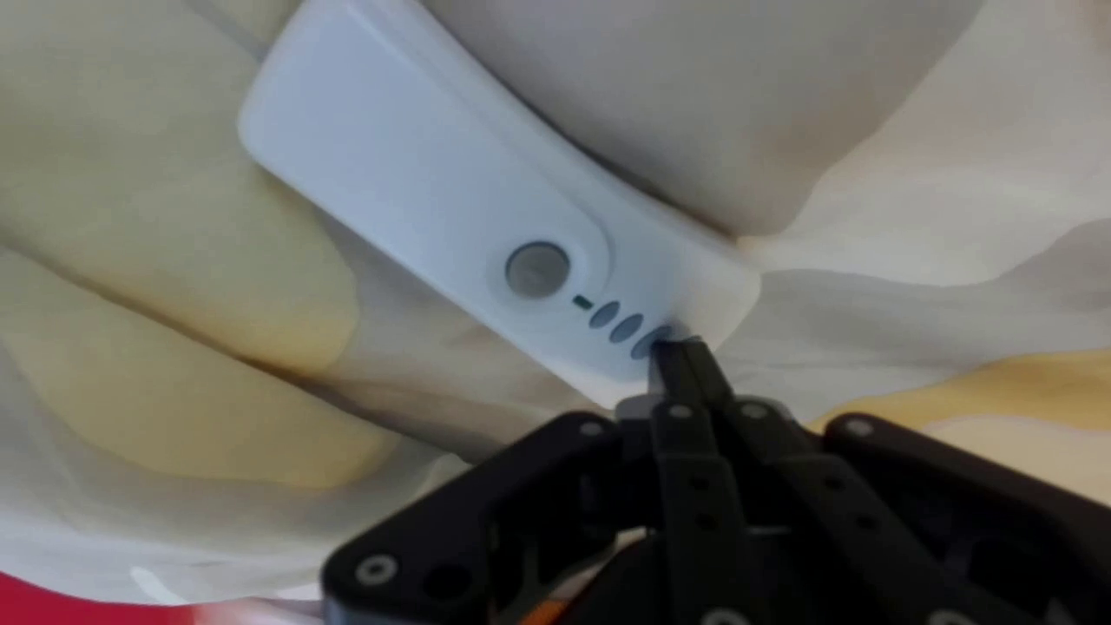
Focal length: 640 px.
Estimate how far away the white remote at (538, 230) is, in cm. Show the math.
Physical size ≈ 11.3 cm
Edges: (279, 38), (679, 334)
Apparent size = √((679 - 279)² + (334 - 38)²) = 498 px
Distance = focal length · physical size / apparent size = 640 · 11.3 / 498 = 14.5 cm
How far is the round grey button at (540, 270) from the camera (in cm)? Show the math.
Physical size ≈ 1.5 cm
Edges: (505, 270), (569, 270)
Apparent size = 569 - 505 = 64 px
Distance = focal length · physical size / apparent size = 640 · 1.5 / 64 = 15.0 cm
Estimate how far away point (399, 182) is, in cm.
13.4
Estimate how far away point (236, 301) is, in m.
0.16
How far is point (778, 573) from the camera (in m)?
0.09
